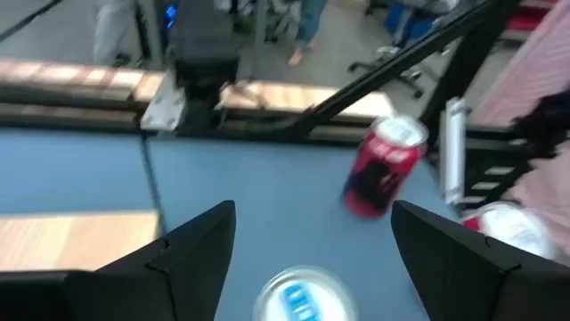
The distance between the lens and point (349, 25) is 359.8 centimetres.
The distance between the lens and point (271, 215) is 35.6 centimetres.
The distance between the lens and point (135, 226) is 27.0 centimetres.
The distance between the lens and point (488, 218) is 23.1 centimetres.
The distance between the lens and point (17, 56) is 196.1 centimetres.
